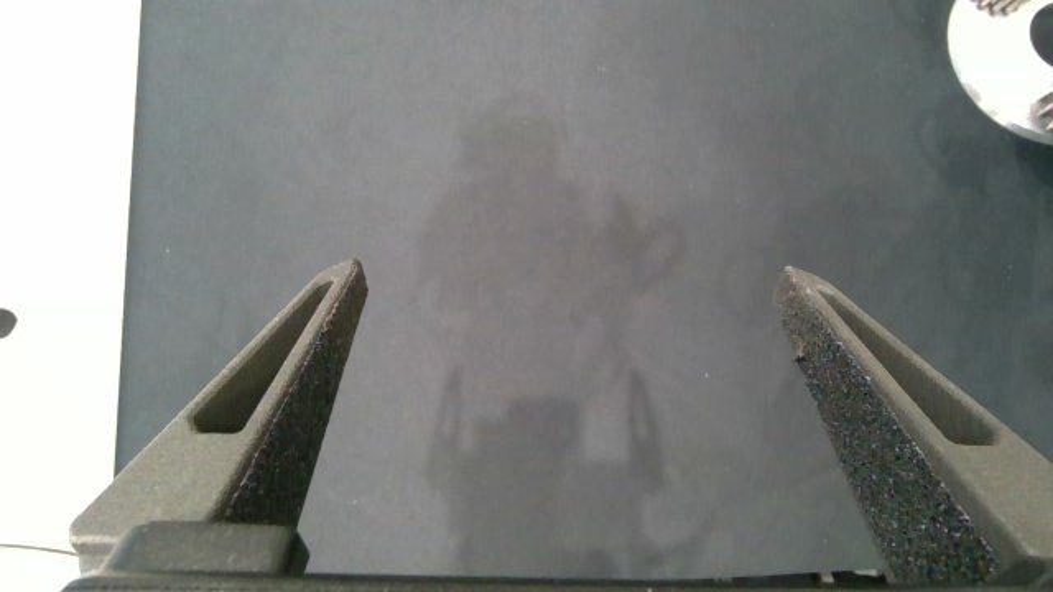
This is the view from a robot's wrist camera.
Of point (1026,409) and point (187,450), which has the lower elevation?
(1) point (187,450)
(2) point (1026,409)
2
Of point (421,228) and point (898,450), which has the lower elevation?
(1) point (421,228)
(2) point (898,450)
1
